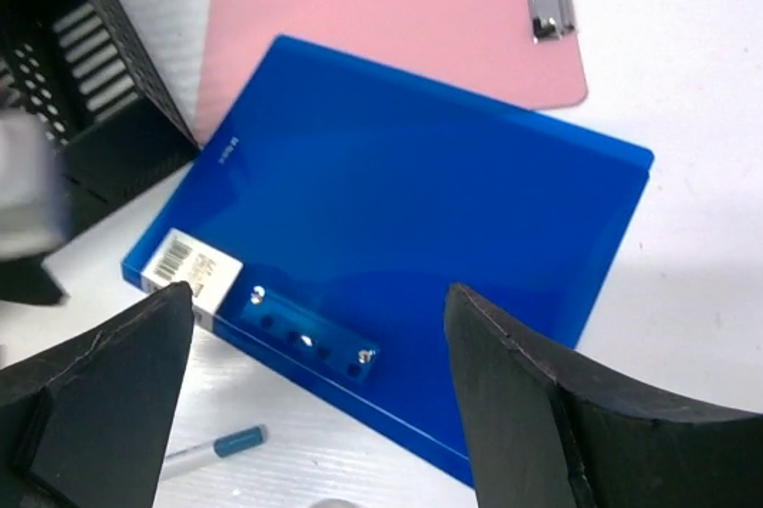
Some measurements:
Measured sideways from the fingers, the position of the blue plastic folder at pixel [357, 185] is 2 cm to the right.
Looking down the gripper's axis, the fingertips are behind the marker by 4 cm.
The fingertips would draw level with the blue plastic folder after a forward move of 21 cm.
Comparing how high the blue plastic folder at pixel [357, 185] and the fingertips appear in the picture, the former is higher.
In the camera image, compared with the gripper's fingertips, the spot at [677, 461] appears lower.
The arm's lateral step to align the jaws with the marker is 9 cm to the left.
